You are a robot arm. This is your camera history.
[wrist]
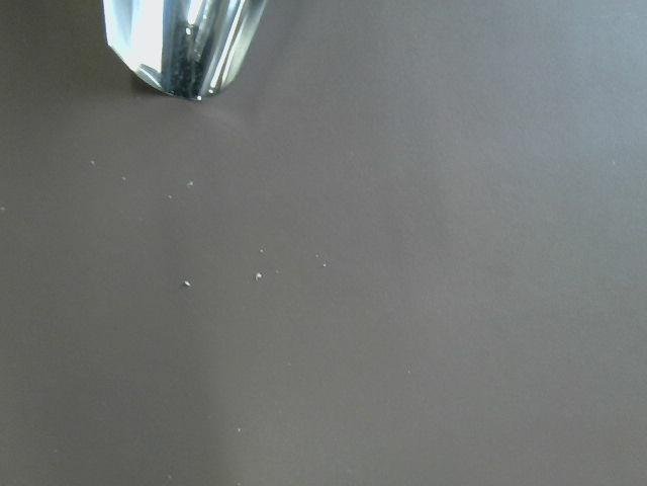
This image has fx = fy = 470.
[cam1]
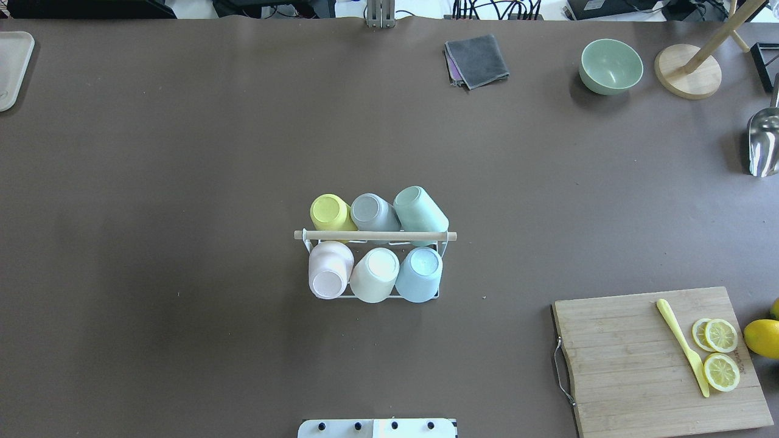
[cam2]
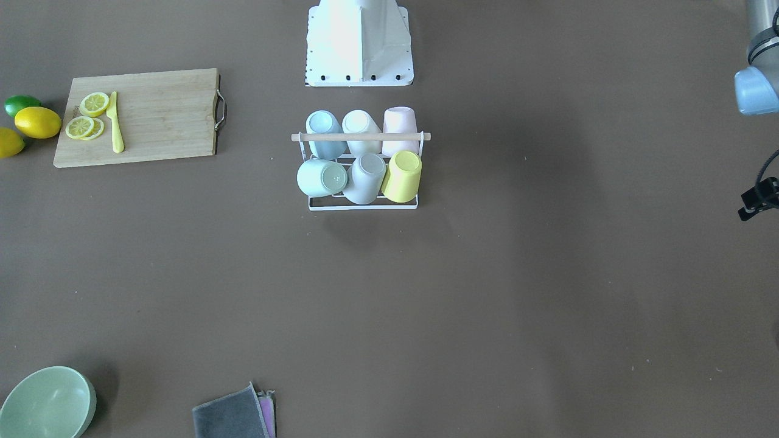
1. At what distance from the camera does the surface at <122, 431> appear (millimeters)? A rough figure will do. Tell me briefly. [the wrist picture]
263 mm.
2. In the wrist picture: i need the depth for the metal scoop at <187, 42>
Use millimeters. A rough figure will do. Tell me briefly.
I'd say 244 mm.
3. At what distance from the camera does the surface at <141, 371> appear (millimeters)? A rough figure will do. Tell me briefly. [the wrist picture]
Its depth is about 263 mm.
